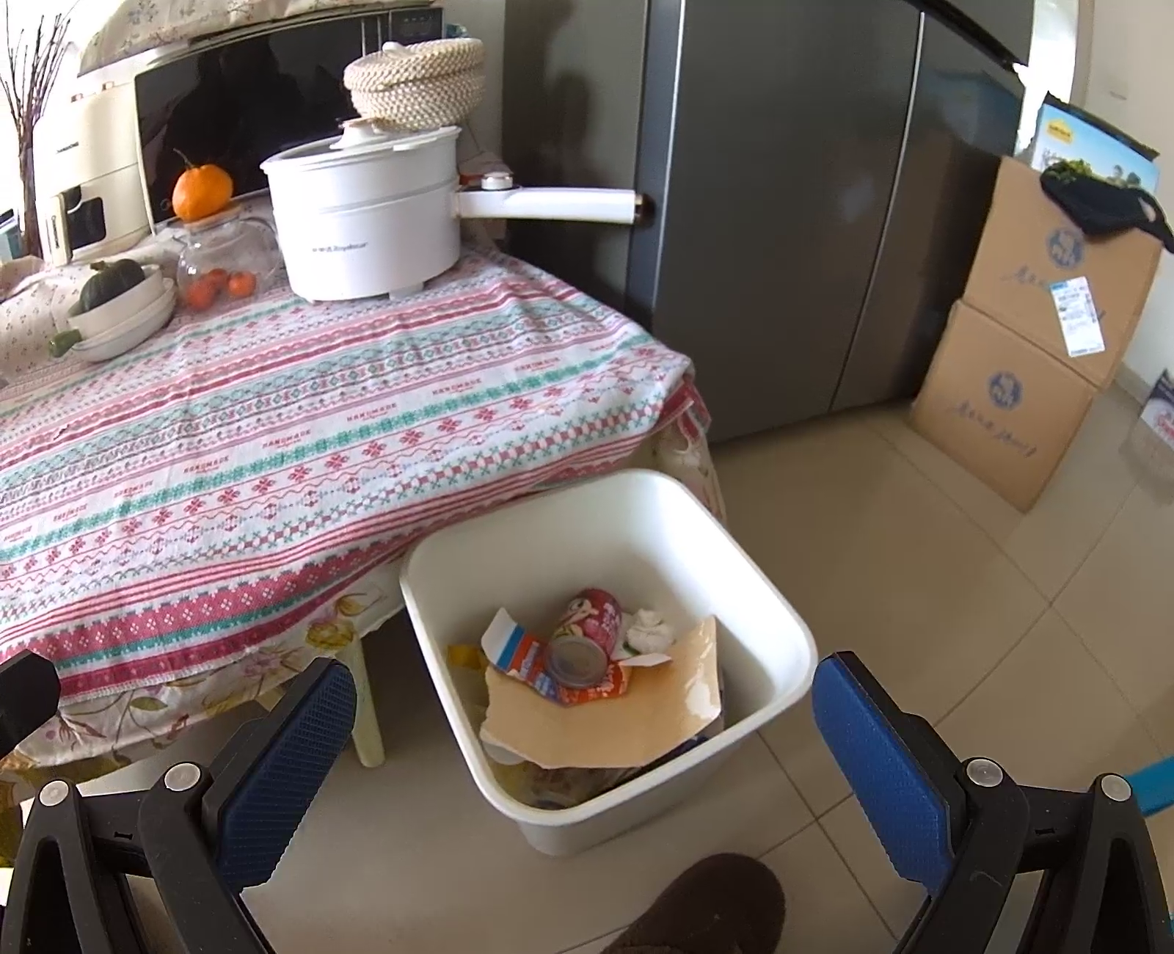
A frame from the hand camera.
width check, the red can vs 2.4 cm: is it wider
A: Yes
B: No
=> A
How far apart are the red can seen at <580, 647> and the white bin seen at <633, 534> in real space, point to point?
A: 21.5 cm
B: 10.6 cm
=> B
